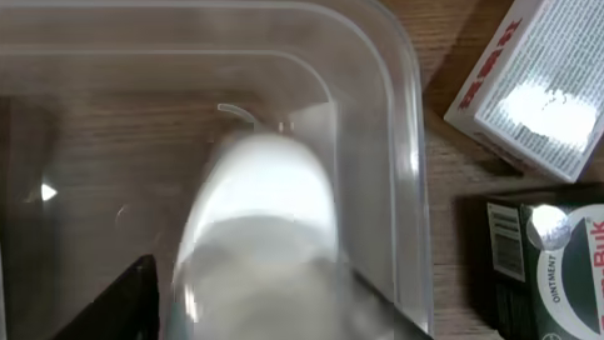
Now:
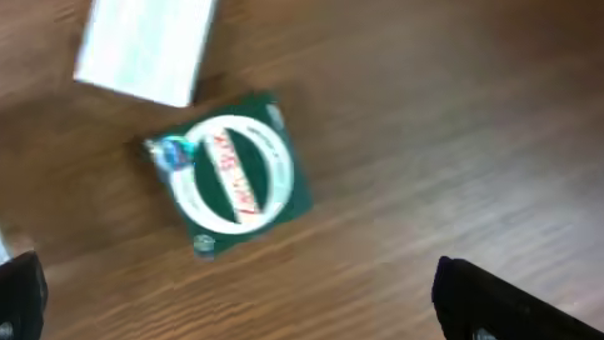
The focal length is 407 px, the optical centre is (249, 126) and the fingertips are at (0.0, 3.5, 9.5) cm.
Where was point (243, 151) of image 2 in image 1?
out of view
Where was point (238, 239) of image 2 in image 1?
out of view
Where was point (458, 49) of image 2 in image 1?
out of view
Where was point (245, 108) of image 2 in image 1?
out of view
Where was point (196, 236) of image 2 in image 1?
[546, 332]
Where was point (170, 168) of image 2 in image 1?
[543, 245]
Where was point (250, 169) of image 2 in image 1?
out of view
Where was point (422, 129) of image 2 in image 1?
out of view
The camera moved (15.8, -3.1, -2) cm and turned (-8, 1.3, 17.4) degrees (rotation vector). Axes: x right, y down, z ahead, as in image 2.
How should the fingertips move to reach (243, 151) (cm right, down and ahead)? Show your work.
Match in image 1: out of view, so can't triangulate
Estimated depth: about 19.1 cm
Right of the camera = (x - centre x) * depth / focal length = (243 - 249) * 19.1 / 407 = -0.3 cm
Down from the camera = (y - centre y) * depth / focal length = (151 - 126) * 19.1 / 407 = 1.2 cm
From the fingertips = (right, down, depth) - fingertips = (-0.3, 1.2, 19.1) - (0.0, 3.5, 9.5) = (-0.3, -2.3, 9.6) cm
If I closed now, would that point be between the fingertips? no
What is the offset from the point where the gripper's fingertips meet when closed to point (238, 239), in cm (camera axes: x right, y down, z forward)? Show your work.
Match in image 1: out of view, so can't triangulate
Estimated depth: about 19.5 cm
Right of the camera = (x - centre x) * depth / focal length = (238 - 249) * 19.5 / 407 = -0.5 cm
Down from the camera = (y - centre y) * depth / focal length = (239 - 126) * 19.5 / 407 = 5.4 cm
From the fingertips = (right, down, depth) - fingertips = (-0.5, 5.4, 19.5) - (0.0, 3.5, 9.5) = (-0.5, 1.9, 10.0) cm
If I closed now, would that point be between the fingertips? no
